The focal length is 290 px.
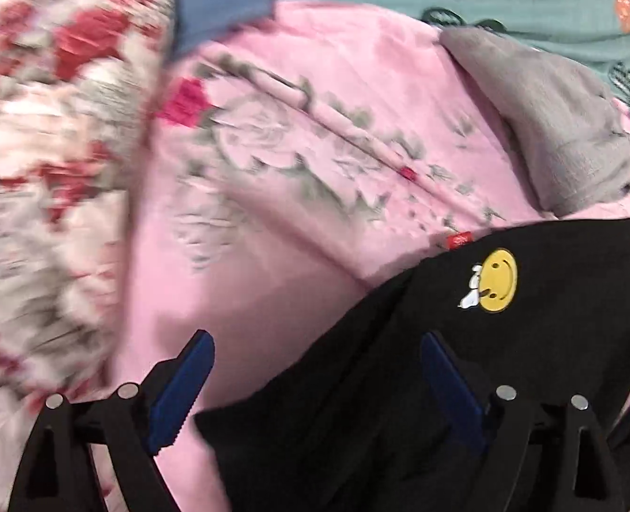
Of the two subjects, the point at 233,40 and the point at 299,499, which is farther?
the point at 233,40

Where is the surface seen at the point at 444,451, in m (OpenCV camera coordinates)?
(0.079, 0.119, 0.135)

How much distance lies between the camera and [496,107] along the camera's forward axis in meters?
0.217

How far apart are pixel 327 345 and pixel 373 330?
2.7cm

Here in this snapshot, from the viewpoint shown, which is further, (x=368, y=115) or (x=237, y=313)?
(x=368, y=115)

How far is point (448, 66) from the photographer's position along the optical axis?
0.237 metres

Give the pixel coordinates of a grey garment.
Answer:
(551, 128)

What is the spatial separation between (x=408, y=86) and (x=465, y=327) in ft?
0.720

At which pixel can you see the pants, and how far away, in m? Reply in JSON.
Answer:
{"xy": [504, 355], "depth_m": 0.151}

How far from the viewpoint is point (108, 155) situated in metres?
0.138

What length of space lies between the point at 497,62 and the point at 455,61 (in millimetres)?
61

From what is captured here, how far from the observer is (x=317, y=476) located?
12.8 centimetres

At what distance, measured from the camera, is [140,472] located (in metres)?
0.041

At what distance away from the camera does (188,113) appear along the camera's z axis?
0.679 feet

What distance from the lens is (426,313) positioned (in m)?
0.155

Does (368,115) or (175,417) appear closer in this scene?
(175,417)

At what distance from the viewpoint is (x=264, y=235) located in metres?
0.182

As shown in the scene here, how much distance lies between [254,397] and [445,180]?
0.203 meters

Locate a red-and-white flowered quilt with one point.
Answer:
[33, 166]

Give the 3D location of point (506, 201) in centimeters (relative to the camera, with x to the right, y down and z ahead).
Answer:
(16.3, -4.6, 20.6)
